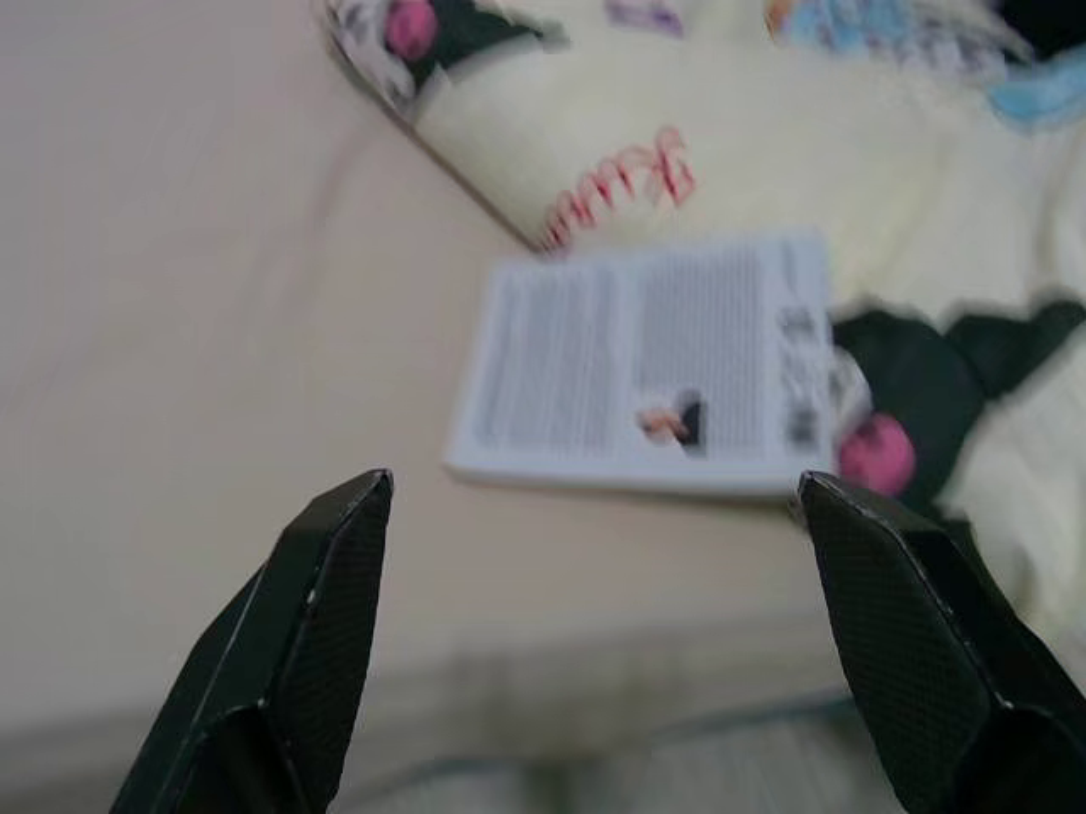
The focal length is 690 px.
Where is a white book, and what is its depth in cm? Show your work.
Pixel: (657, 368)
Opposite edges: (468, 372), (831, 362)
Span in pixels = √((831 - 468)² + (372 - 362)²) = 363 px
True span ≈ 20.2 cm
Distance from the camera = focal length · true span / span in pixels = 690 · 20.2 / 363 = 38.4 cm
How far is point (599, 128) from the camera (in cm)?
43.1
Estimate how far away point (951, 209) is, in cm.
38.9
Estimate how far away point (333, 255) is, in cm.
47.6
